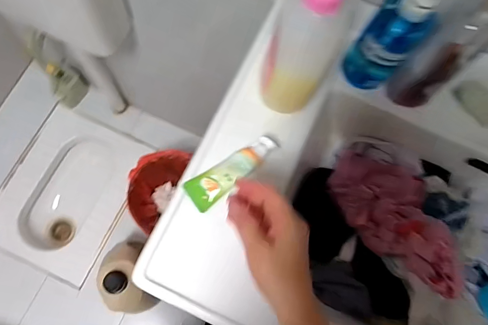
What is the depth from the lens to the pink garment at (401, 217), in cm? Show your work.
Opposite edges: (328, 179), (462, 267)
Real size across the view: about 23.1 cm
Size in pixels = sqrt((462 - 328)^2 + (267 - 179)^2) = 160 px
Focal length: about 350 px
Distance from the camera = focal length * real size / size in pixels = 350 * 23.1 / 160 = 50.5 cm
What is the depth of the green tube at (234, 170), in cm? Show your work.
Opposite edges: (191, 200), (274, 138)
Real size across the view: about 13.5 cm
Size in pixels = sqrt((274 - 191)^2 + (200 - 138)^2) = 104 px
Distance from the camera = focal length * real size / size in pixels = 350 * 13.5 / 104 = 45.4 cm
